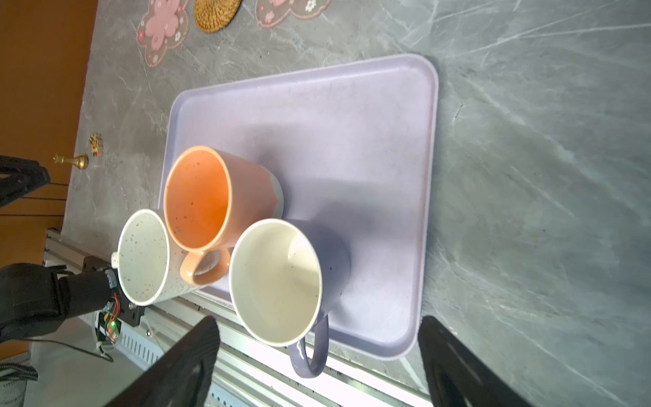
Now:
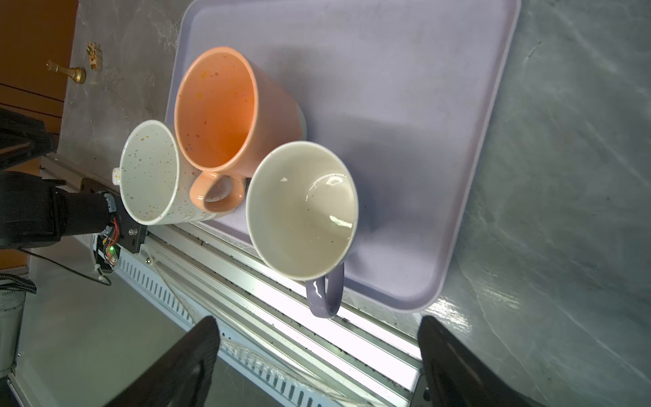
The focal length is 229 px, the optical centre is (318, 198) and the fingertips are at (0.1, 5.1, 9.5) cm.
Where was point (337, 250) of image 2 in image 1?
[311, 311]
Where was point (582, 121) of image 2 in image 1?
[507, 166]
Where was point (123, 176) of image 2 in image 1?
[120, 261]
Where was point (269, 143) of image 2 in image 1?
[246, 217]
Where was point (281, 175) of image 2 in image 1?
[258, 247]
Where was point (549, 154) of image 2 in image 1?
[488, 196]
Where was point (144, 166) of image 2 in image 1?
[140, 247]
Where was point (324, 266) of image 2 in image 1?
[300, 329]
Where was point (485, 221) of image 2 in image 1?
[447, 261]
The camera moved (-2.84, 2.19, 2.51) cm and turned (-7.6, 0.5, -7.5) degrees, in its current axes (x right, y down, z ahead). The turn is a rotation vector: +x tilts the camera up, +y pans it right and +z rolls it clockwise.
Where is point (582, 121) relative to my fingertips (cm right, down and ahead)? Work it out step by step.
Match in image 1: (507, 166)
Lens distortion: small
Corrected for the turn = (507, 166) rotated by (7.6, -0.5, 7.5) degrees = (512, 160)
Disparity in x = 512 - 582 = -70 px
Pixels from centre = 512 - 318 = 194 px
Depth = (focal length × move right - pixels from centre × move ahead) / disparity = (229 × (-2.84) - 194 × 2.51) / (-70) = (-650.36 - 486.94) / (-70) = -1137.3 / (-70) = 16.2 cm
Right of the camera ≈ 18.8 cm
Down from the camera ≈ -5.1 cm
Offset = (right, down, depth) - fingertips = (18.8, -5.1, 16.2) - (0.1, 5.1, 9.5) = (18.7, -10.2, 6.7) cm
Between the fingers? no
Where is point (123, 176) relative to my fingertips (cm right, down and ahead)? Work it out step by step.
Match in image 1: (120, 261)
Lens distortion: small, but non-square pixels can throw off triangulation
Depth by eye ≈ 22.6 cm
Right of the camera ≈ -19.3 cm
Down from the camera ≈ -2.0 cm
Offset = (right, down, depth) - fingertips = (-19.3, -2.0, 22.6) - (0.1, 5.1, 9.5) = (-19.4, -7.1, 13.1) cm
Between the fingers? no
